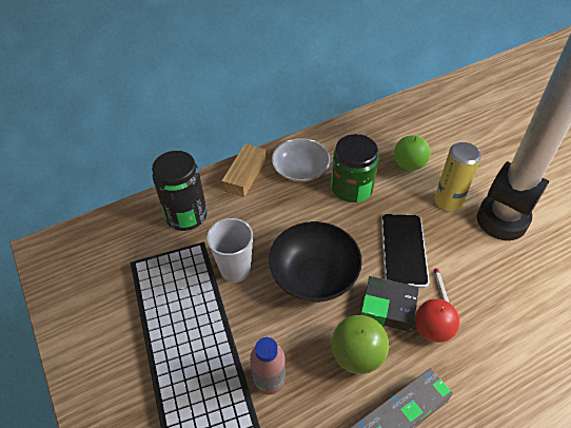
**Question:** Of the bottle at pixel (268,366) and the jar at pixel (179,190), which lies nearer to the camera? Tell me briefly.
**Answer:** Should be the bottle.

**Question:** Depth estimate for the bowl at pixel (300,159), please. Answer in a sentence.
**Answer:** The bowl at pixel (300,159) sits about 106.5 cm away.

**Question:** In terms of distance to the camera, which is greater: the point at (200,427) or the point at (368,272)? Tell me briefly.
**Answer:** Looks like the point at (368,272).

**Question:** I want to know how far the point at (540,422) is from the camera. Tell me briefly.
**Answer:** Roughly 74.3 cm.

